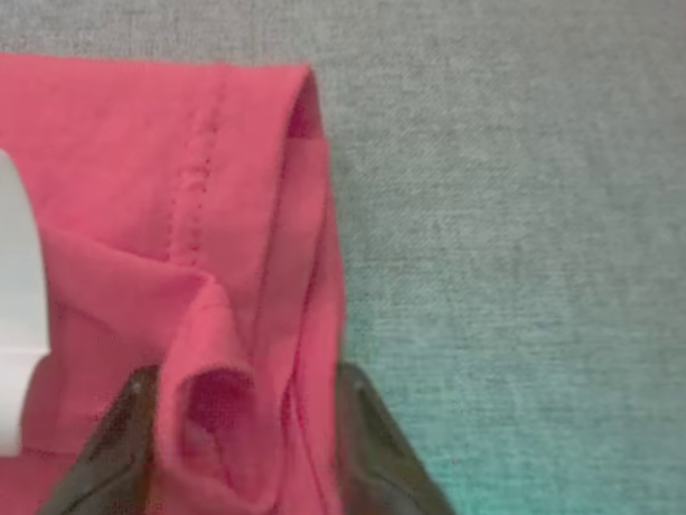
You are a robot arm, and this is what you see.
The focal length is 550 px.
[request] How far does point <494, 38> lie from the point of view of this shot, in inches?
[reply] 5.5 inches
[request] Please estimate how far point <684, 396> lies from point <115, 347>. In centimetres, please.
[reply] 10.2 centimetres
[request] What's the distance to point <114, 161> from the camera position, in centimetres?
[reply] 10.1 centimetres
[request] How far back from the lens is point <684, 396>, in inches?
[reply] 4.2 inches
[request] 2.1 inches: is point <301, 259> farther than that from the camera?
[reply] Yes
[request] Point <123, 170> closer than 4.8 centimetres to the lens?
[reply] No
